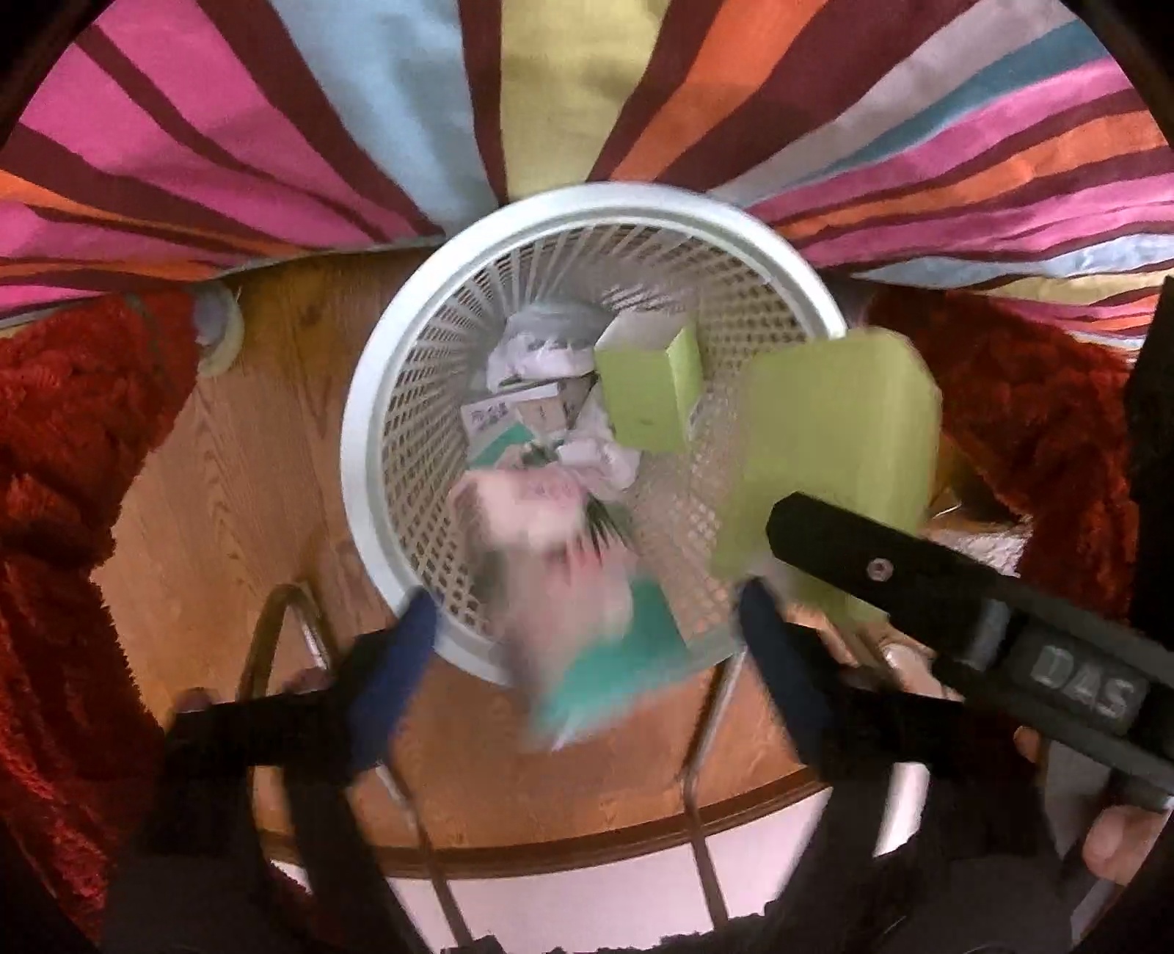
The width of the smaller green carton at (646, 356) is 0.070 meters.
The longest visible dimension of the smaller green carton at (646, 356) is 0.100 meters.
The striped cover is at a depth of 0.094 meters.
